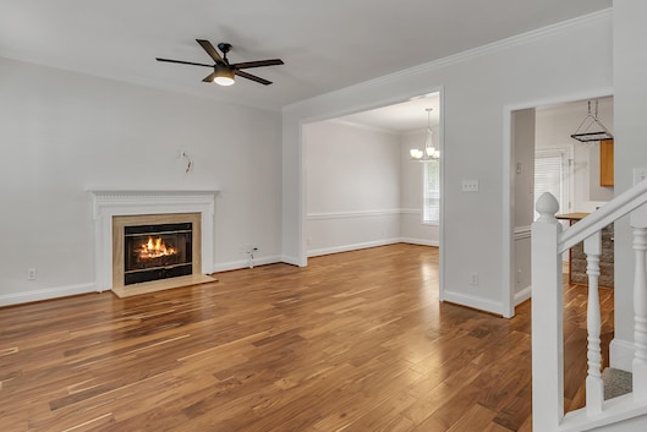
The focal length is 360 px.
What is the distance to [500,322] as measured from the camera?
3.60 m

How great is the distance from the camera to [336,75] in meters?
4.56

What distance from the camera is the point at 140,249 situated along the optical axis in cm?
485

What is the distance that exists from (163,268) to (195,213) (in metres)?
0.89

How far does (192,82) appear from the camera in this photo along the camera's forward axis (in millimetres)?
4784

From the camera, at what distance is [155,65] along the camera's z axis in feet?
13.5

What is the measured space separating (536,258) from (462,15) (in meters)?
2.45

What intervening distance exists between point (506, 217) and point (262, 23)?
3.00 meters

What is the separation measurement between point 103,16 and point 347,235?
5.75 meters

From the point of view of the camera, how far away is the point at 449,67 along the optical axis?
402 cm

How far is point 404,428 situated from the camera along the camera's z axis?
6.54ft

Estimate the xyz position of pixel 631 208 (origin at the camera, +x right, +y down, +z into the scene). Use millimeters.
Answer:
(1107, -29, 1329)

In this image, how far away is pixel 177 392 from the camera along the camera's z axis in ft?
7.56

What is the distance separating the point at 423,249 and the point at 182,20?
650cm

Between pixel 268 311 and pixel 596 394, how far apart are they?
2.91 meters

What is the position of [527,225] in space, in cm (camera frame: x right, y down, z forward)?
(234, 10, 421)

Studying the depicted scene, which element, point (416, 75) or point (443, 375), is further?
point (416, 75)

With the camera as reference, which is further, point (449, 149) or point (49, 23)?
point (449, 149)

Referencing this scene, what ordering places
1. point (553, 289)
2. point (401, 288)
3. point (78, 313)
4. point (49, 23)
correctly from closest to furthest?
point (553, 289), point (49, 23), point (78, 313), point (401, 288)

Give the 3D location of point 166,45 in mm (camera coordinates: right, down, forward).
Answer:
(-1621, -1758, 3569)

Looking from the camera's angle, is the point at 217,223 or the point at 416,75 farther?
the point at 217,223

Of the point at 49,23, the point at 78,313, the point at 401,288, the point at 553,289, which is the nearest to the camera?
the point at 553,289

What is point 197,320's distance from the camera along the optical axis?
356 centimetres
